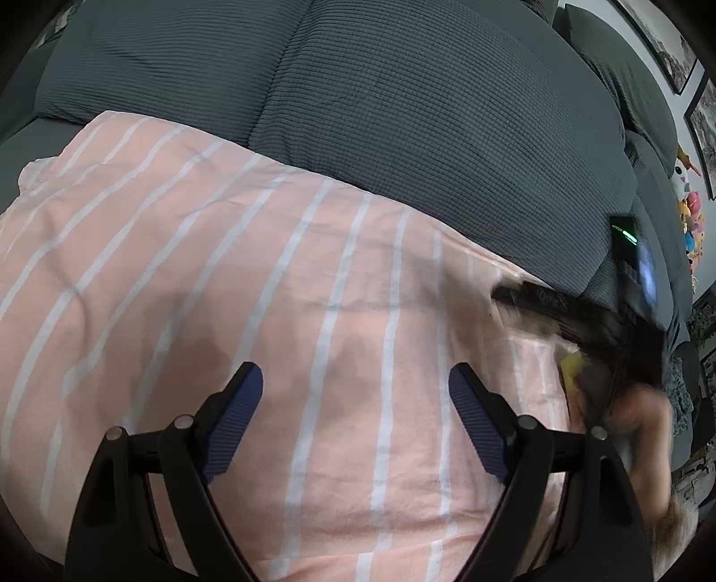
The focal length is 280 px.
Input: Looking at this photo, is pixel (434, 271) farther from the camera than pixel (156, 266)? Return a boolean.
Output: True
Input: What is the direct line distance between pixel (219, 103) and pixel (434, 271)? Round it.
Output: Roughly 33 cm in a straight line.
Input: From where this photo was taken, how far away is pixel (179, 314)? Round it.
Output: Roughly 17 cm from the viewpoint.
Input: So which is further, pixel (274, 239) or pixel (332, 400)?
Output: It's pixel (274, 239).
